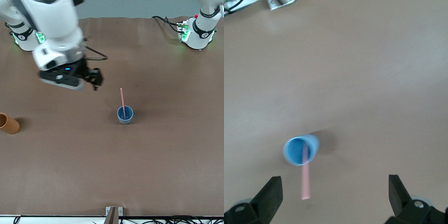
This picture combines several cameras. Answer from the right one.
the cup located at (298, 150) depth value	57 cm.
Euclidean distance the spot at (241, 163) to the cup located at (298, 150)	23 cm.
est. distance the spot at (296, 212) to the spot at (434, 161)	49 cm.
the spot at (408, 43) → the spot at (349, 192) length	51 cm.
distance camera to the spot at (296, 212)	62 cm.
